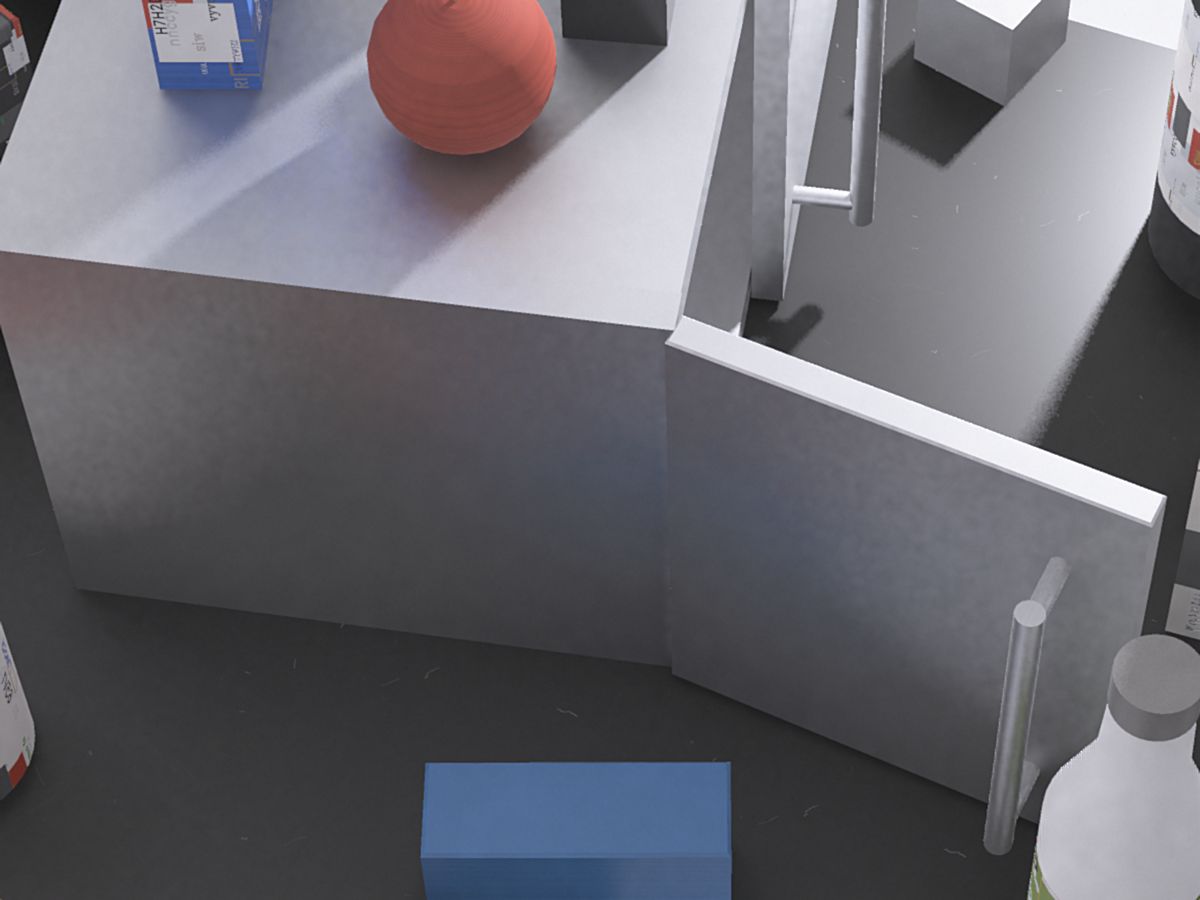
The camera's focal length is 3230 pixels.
### What's the camera depth reading for the block near (577, 831)?
about 1.20 m

### From the camera's point of view, which is nearer: point (936, 8) or point (74, 479)?
point (74, 479)

### what depth is point (305, 590) at
about 1.32 m

### Please report the distance between the lens and point (95, 159).
about 1.19 m

### What is the depth value of point (491, 603)?
about 1.30 m

### Range to point (732, 274)?
about 1.41 m

### What distance is point (77, 570) from the camera at?
about 1.33 m

### How much distance lies between the block near (577, 831) and point (491, 603), point to point?
about 0.13 m

